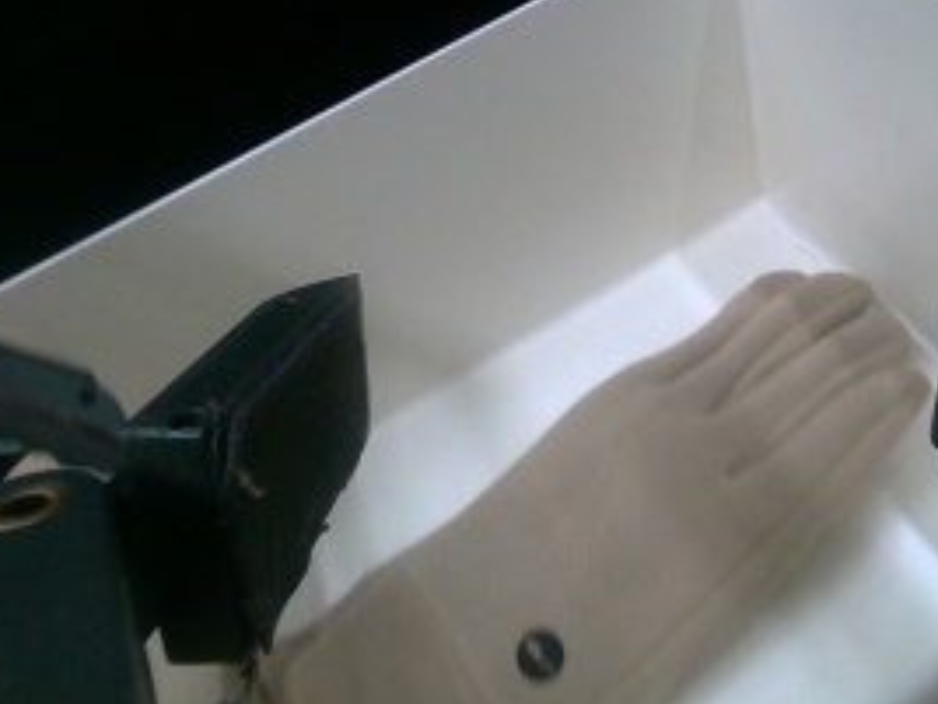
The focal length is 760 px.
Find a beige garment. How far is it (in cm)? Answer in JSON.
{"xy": [631, 544], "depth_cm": 24.5}
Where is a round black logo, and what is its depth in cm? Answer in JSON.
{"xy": [537, 649], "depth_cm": 23.5}
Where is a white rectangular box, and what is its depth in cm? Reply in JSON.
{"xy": [761, 106], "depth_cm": 30.6}
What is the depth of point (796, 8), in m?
0.25
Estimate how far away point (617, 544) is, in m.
0.25
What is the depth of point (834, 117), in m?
0.26
